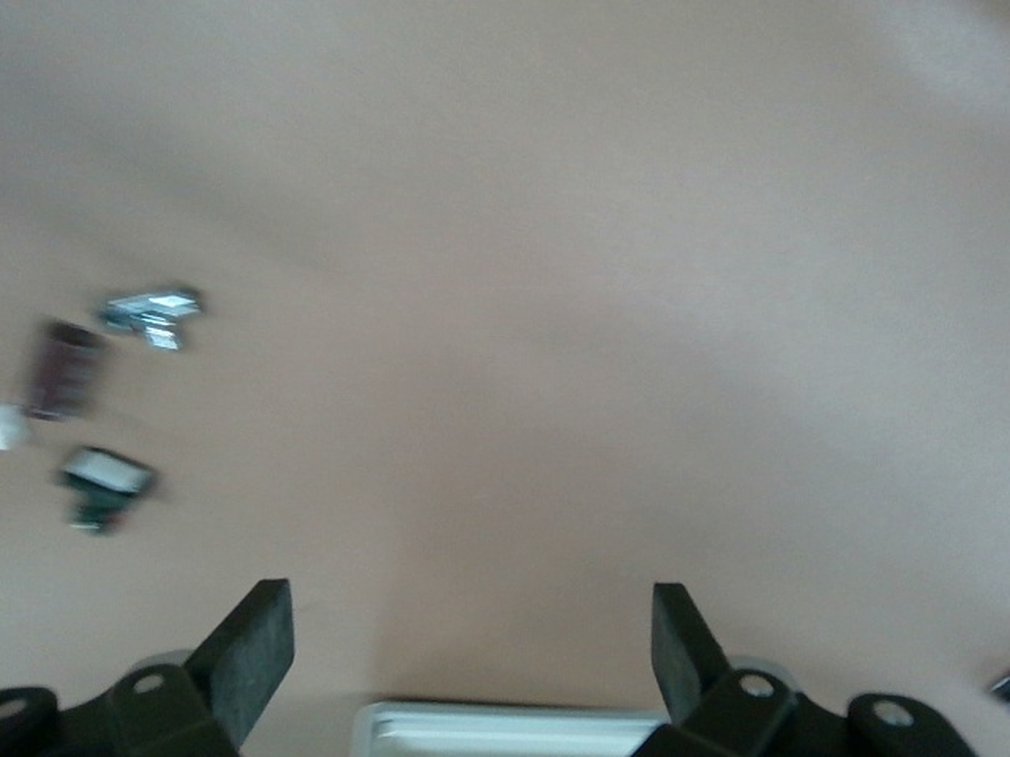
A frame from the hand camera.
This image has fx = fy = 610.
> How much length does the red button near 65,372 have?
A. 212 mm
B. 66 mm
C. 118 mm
B.
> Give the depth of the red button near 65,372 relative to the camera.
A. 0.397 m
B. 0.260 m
A.
